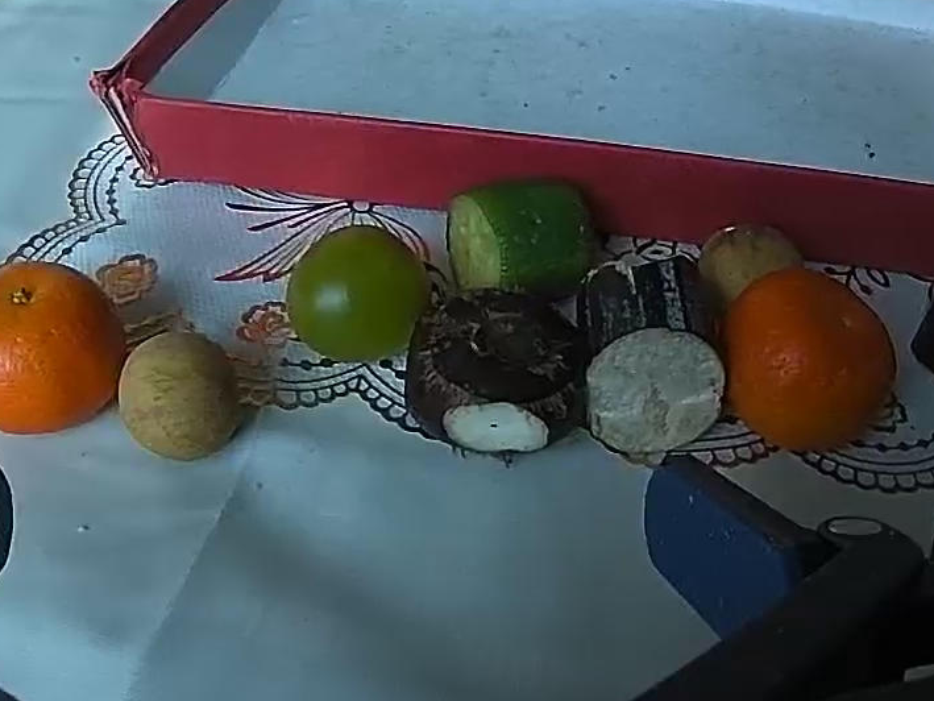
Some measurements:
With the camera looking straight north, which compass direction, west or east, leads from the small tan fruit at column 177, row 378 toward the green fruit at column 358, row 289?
East.
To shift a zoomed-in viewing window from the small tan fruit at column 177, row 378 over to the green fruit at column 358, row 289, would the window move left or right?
Right.
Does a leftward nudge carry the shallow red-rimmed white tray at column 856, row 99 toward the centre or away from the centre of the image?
Toward the centre.
